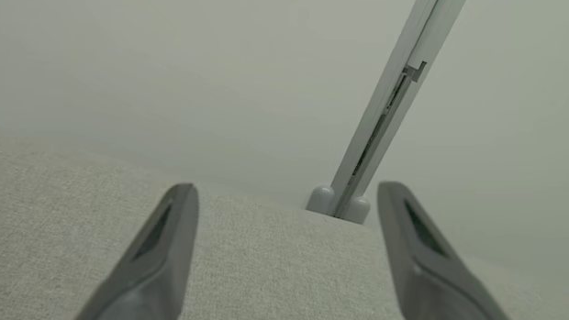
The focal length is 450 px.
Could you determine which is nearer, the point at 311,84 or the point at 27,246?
the point at 27,246

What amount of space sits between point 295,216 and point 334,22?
352 millimetres

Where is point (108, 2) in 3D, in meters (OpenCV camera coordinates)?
(-0.249, -0.223, 0.637)

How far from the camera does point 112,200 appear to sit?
1.182 feet

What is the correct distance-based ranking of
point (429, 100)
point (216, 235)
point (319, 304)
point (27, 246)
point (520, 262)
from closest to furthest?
point (27, 246) → point (319, 304) → point (216, 235) → point (429, 100) → point (520, 262)

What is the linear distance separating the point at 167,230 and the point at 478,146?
0.774 m

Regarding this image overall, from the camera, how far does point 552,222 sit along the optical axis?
0.857 metres

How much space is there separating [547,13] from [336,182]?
431 mm

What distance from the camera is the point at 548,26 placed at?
68.3cm

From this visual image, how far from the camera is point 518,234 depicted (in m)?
0.867

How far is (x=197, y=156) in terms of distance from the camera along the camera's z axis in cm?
75.9

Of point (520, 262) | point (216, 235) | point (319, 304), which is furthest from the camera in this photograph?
point (520, 262)

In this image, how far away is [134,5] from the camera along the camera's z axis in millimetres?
641

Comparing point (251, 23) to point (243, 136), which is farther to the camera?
point (243, 136)

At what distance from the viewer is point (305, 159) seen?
2.541 ft

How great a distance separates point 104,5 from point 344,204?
0.508m

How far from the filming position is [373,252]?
16.90 inches

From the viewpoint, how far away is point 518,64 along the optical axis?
0.710 m

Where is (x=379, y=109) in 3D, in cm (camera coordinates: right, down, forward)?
(15.6, -8.1, 74.0)

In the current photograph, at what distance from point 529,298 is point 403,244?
1.495 feet

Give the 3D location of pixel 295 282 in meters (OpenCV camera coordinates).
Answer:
(0.009, 0.091, 0.341)

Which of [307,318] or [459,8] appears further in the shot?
[459,8]

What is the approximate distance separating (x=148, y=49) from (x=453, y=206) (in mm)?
593
